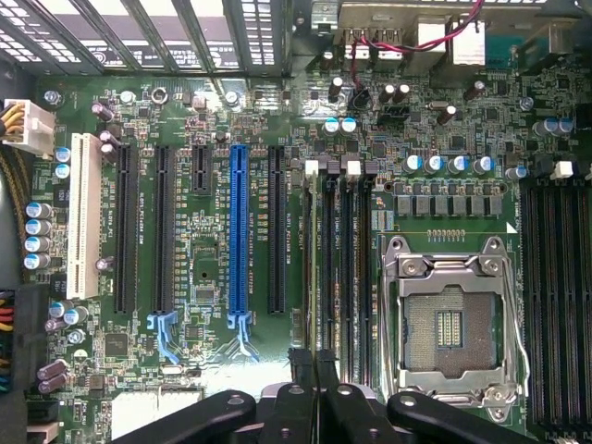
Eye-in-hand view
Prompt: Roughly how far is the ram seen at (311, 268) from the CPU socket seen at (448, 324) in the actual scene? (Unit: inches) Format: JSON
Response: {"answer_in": 3.3}

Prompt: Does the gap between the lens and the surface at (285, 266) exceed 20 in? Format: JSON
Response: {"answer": false}

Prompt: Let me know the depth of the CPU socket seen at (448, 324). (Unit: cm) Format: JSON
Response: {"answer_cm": 20.2}

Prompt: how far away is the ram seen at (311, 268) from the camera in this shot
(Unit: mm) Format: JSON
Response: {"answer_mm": 199}

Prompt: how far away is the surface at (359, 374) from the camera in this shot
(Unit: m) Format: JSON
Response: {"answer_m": 0.200}

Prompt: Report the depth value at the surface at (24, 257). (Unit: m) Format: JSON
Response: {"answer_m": 0.195}

